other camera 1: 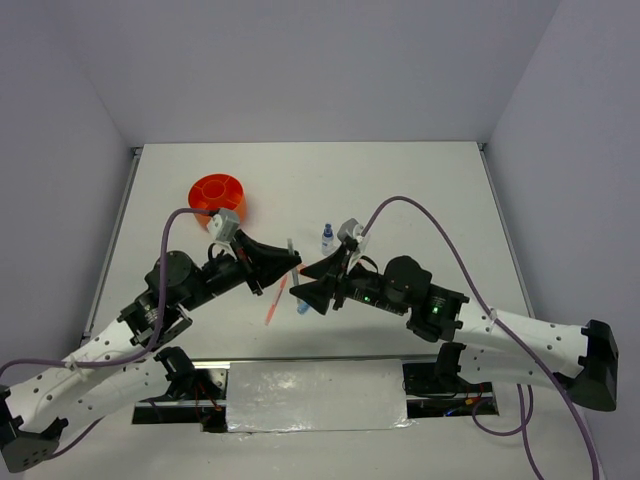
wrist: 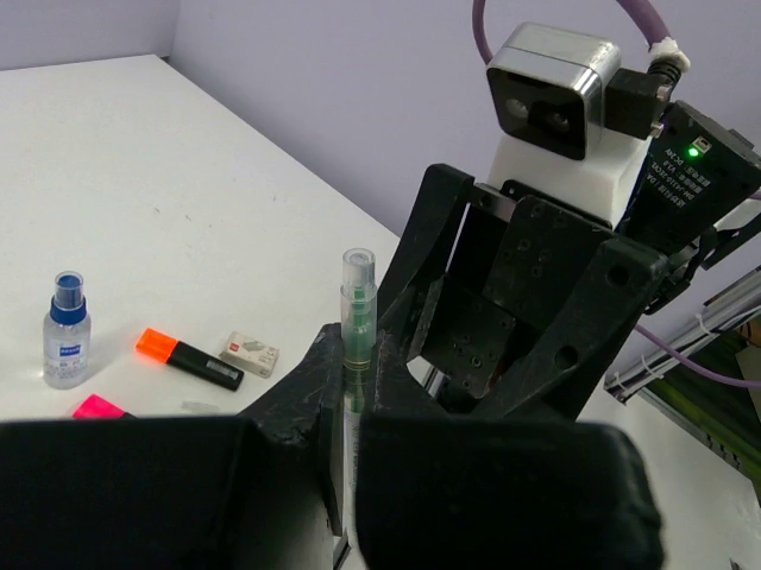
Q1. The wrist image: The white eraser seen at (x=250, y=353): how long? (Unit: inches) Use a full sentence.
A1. The longest side of the white eraser seen at (x=250, y=353) is approximately 2.2 inches.

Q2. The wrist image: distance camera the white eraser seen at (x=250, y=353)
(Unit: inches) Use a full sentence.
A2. From the lens, the white eraser seen at (x=250, y=353) is about 19.4 inches away.

